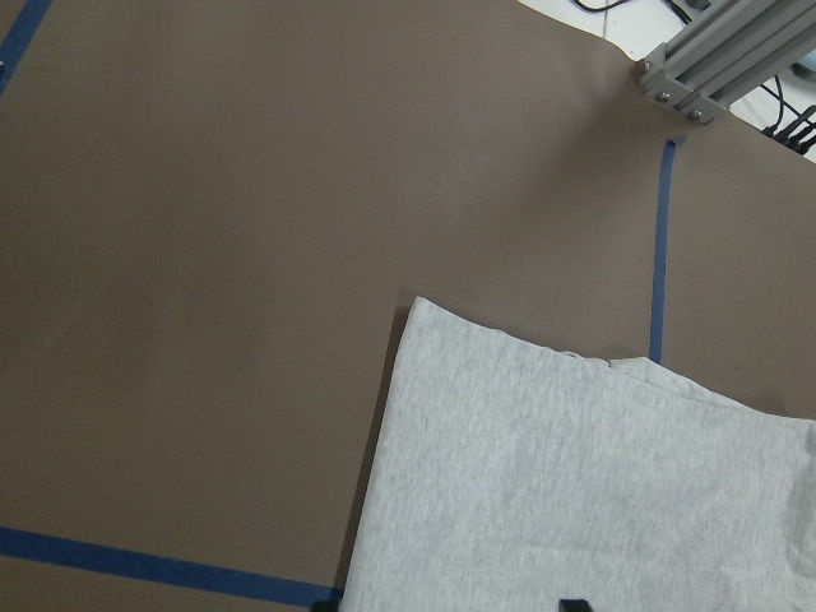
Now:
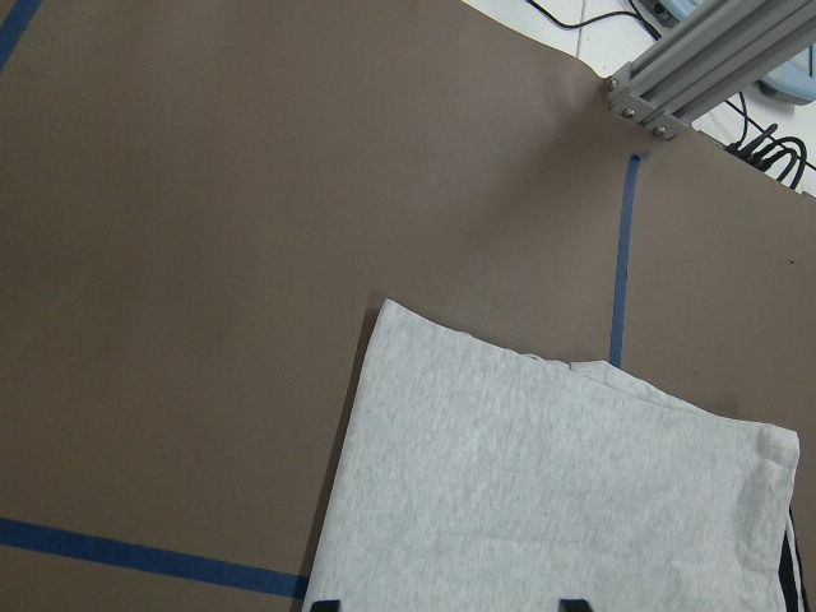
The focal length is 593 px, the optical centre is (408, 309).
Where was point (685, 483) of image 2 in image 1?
[732, 485]
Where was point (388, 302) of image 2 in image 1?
[419, 300]
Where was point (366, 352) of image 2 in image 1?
[397, 352]
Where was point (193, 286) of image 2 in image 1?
[217, 286]
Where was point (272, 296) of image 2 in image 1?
[298, 295]
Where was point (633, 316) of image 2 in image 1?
[673, 310]
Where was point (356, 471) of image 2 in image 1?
[390, 477]
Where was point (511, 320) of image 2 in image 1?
[547, 316]
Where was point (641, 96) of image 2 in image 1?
[677, 78]
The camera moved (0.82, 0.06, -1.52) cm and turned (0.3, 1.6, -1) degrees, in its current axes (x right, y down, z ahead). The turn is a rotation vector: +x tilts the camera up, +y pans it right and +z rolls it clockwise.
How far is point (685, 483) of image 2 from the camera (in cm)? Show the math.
Same point in image 1: (732, 485)
Lens distortion: small
Without the rotation = (732, 485) rotated by (-0.3, -1.6, 1) degrees = (708, 491)
Parallax in x = 708 - 685 = 23 px
Pixels from centre = 708 - 408 = 300 px
Depth = (focal length · move right - pixels from centre · move ahead) / parallax = (593 · 0.82 - 300 · (-1.52)) / 23 = (486.26 - (-456)) / 23 = 942.26 / 23 = 41.0 cm
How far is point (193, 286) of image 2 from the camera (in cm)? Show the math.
Same point in image 1: (217, 286)
Lens distortion: small
Without the rotation = (217, 286) rotated by (-0.3, -1.6, 1) degrees = (199, 285)
Parallax in x = 199 - 193 = 6 px, too small to triangulate
Depth ≈ 30.6 cm
